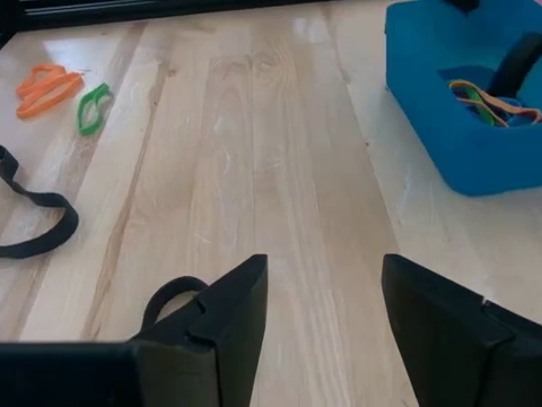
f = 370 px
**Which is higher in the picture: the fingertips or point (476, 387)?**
the fingertips

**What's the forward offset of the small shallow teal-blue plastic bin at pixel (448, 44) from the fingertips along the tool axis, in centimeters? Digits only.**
29.6

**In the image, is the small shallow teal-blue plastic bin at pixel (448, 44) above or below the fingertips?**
above

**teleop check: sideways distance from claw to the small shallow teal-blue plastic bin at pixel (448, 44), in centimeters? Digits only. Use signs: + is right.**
14.6

